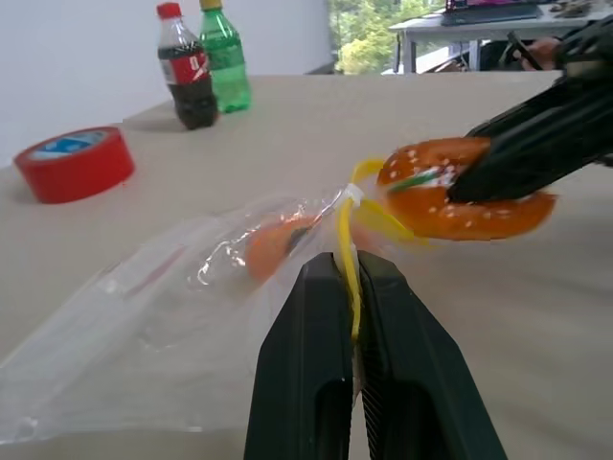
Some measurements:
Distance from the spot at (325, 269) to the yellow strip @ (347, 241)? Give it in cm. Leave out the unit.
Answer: 0.9
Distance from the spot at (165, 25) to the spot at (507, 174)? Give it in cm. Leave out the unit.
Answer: 46.7
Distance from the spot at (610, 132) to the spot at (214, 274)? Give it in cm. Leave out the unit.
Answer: 20.5
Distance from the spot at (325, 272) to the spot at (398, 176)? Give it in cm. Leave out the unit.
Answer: 9.7
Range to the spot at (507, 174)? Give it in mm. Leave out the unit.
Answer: 148
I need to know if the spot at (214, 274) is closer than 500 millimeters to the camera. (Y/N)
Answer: Y.
